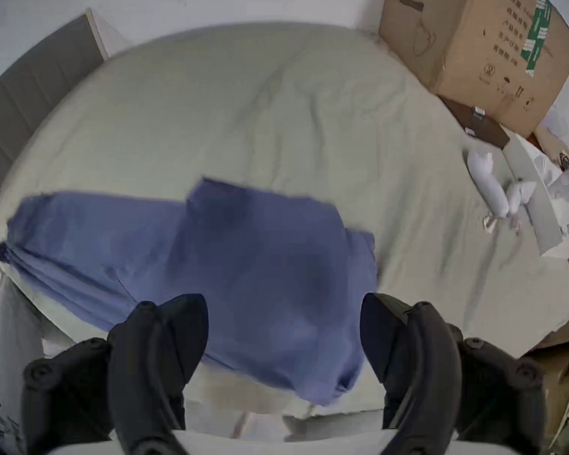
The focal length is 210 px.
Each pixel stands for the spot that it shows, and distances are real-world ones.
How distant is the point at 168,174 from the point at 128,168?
90mm

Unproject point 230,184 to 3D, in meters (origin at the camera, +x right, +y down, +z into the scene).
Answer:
(-0.067, -0.053, 0.252)

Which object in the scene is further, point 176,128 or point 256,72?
point 256,72

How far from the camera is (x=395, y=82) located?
390 mm

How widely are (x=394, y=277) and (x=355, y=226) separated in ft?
0.237

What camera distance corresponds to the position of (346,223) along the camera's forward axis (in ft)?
0.771

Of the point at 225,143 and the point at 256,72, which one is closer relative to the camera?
the point at 225,143

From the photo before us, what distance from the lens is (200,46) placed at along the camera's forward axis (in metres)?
0.494

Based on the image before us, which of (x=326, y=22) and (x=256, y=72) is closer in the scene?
(x=256, y=72)

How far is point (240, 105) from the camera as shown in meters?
0.325

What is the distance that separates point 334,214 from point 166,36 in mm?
1181

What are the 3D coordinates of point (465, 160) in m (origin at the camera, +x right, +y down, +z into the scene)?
(0.343, -0.115, 0.290)

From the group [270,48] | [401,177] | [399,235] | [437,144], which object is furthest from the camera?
[270,48]

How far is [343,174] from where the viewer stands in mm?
263

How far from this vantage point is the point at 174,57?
0.469 meters

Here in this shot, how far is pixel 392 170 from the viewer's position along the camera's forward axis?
0.886ft

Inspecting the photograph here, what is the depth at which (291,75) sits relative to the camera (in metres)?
0.376

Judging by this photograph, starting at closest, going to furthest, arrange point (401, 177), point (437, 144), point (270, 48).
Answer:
point (401, 177) → point (437, 144) → point (270, 48)

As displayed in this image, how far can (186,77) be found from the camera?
388mm

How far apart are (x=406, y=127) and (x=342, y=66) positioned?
252mm

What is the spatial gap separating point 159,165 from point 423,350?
34.3cm

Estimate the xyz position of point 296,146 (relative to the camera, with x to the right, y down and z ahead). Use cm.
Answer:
(1.7, -11.3, 28.1)

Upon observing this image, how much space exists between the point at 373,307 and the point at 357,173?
7.97 inches
